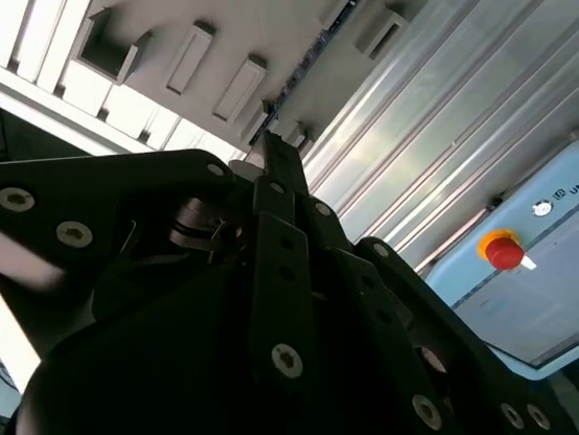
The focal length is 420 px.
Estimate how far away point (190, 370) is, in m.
0.065
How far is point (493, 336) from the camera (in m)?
0.458
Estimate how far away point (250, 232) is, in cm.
10.3
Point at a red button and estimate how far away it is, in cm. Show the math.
Location: (506, 255)
Endpoints: (492, 241), (516, 266)
Apparent size = sqrt((516 - 492)**2 + (266 - 241)**2) = 35 px
True size ~ 2.9 cm
Distance = focal length * true size / apparent size = 420 * 2.9 / 35 = 34.8 cm
